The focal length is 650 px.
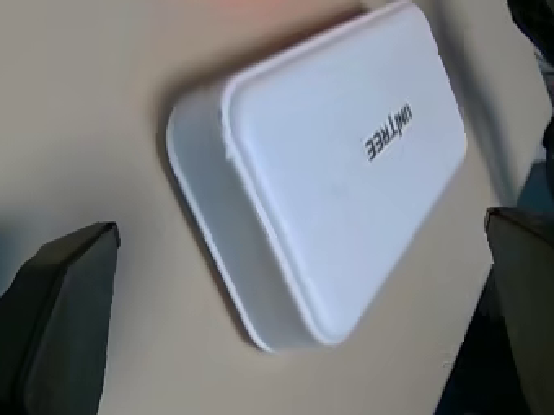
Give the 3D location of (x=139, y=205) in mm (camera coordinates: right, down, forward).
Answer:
(-39, -1, 182)

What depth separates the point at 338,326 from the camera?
0.20 m

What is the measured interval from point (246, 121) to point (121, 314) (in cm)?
6.5

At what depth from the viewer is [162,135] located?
0.20 m

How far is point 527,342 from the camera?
0.10 metres

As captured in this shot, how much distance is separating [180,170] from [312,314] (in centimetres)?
5.9

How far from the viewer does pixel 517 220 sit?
11.1 centimetres

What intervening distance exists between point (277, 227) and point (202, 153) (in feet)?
0.10

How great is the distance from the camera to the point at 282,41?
0.871 ft

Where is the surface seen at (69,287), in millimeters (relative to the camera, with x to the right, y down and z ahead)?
(-32, 12, 98)

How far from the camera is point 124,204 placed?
0.18m

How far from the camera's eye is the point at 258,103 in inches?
7.67

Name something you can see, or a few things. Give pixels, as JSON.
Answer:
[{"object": "pencil case", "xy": [328, 178]}]

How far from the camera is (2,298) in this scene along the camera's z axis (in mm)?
92
